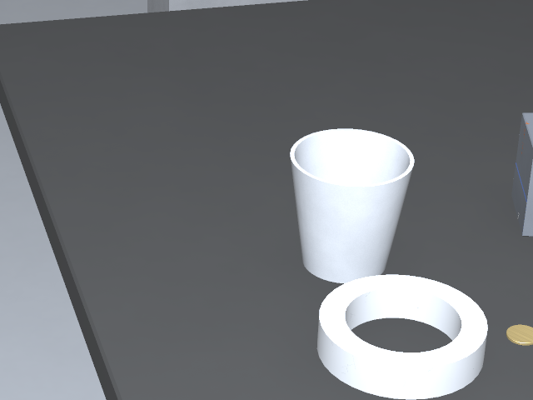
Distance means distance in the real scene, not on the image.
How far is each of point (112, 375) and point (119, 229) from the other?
182 mm

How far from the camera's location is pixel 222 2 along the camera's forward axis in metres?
2.476

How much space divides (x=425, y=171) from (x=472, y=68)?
0.208 m

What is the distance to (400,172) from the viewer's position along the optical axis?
3.741ft

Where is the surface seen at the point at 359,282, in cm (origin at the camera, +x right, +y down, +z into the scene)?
(6.3, 5.6, 109.4)

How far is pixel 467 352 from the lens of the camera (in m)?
1.027

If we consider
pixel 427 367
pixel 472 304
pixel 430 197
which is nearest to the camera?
pixel 427 367

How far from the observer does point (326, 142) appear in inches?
45.54

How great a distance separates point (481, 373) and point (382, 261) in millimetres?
129

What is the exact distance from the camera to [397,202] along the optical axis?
3.653ft

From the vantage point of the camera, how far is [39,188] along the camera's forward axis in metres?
1.247

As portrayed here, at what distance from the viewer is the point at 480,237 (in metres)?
1.201

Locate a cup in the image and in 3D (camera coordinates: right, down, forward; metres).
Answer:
(348,213), at (0.055, 0.009, 1.100)

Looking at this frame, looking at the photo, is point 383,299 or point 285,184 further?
point 285,184

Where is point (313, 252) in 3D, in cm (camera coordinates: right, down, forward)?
(3.3, 3.7, 113.4)

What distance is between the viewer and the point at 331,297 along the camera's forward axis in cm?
107.7

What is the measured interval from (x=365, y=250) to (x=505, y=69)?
40.4 cm

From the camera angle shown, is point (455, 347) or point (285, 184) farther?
point (285, 184)
